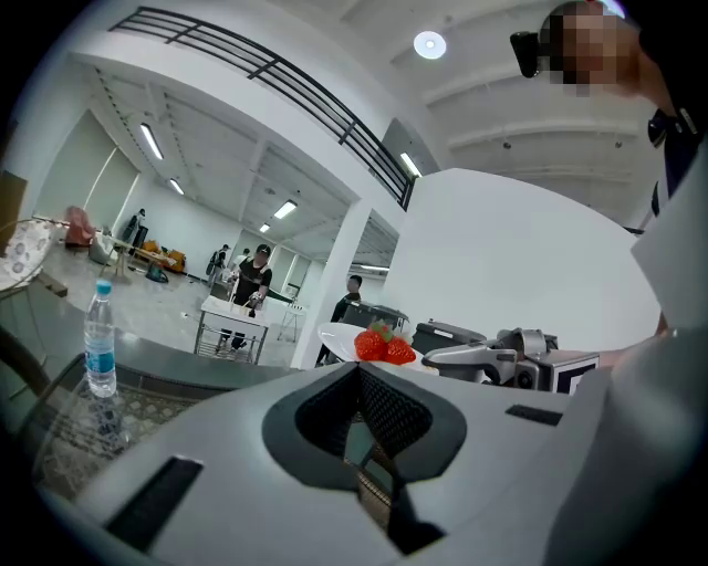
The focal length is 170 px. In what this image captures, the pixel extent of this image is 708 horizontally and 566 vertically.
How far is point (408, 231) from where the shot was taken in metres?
2.513

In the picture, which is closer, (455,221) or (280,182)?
(455,221)

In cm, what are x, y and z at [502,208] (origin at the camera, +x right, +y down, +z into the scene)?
(186.9, -93.2, 161.2)

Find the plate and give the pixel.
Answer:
(337, 336)

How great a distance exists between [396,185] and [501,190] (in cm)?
164.1

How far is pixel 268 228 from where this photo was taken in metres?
4.527

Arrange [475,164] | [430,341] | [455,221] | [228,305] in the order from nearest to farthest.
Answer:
[430,341] → [228,305] → [455,221] → [475,164]

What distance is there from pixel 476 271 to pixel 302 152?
7.627 ft

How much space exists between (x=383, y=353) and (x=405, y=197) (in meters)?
3.240

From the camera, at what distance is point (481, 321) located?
150.8cm

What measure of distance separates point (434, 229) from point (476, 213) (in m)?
0.614

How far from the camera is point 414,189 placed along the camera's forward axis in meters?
2.702

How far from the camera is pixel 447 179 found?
2.284 metres

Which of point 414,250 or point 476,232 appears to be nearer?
point 476,232

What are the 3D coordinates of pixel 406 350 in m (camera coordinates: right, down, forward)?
(0.052, 0.071, 0.160)

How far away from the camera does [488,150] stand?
293.4cm

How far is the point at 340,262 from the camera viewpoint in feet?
6.411

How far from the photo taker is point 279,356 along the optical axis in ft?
7.886
